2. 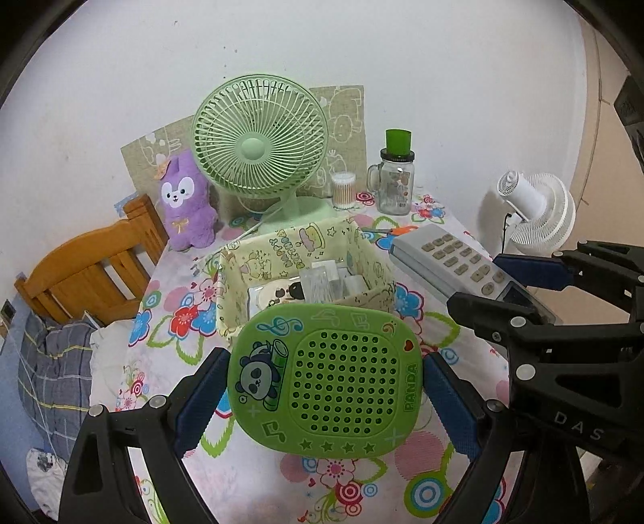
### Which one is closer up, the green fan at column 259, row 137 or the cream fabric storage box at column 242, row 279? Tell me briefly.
The closer one is the green fan.

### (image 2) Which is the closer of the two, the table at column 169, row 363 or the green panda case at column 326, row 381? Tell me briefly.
The green panda case, it seems.

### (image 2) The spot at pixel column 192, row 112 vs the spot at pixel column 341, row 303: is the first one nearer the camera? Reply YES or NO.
NO

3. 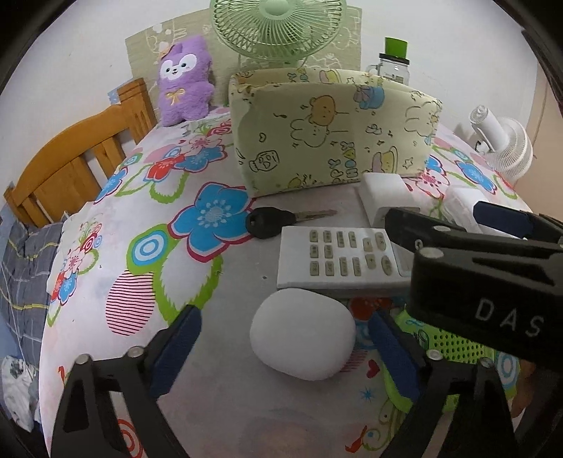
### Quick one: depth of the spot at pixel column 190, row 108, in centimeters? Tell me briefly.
About 36.4 centimeters.

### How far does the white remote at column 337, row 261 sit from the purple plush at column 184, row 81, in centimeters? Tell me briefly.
Roughly 47.1 centimeters.

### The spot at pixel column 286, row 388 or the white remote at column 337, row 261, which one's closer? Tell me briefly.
The spot at pixel column 286, row 388 is closest.

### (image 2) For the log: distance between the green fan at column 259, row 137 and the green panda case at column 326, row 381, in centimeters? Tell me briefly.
approx 32.7 centimeters

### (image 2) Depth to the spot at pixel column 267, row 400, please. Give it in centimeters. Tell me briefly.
Looks like 10.1 centimeters.

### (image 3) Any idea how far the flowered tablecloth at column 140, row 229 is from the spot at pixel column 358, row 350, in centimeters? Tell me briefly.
My estimate is 21.6 centimeters.

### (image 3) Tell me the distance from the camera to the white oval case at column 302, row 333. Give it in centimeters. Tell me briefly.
10.4 centimeters, roughly.

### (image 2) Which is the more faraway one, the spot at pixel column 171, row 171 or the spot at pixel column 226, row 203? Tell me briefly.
The spot at pixel column 226, row 203, I'd say.

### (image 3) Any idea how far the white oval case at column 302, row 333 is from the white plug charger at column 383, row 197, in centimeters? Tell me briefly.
Somewhere around 11.8 centimeters.

